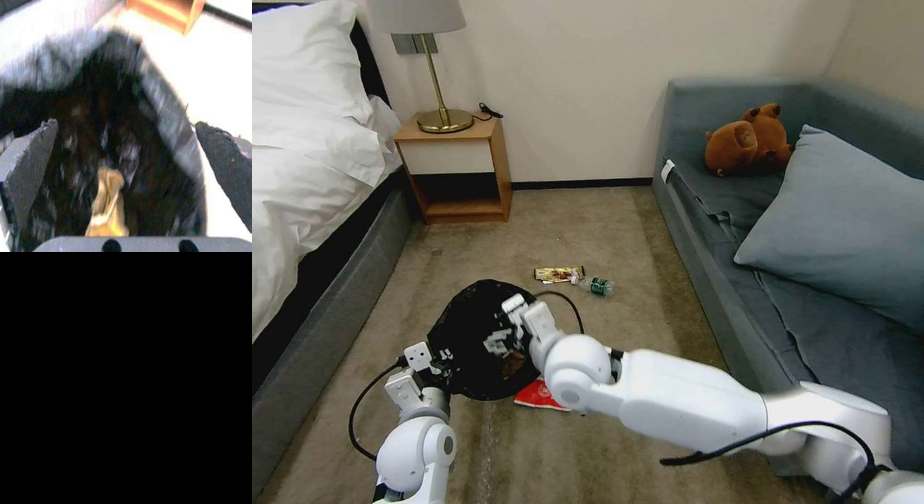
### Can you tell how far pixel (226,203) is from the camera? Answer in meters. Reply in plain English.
0.551 meters or so.

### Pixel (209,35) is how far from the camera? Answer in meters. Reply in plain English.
1.032 meters.

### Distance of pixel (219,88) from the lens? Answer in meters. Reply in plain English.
I'd estimate 0.813 meters.

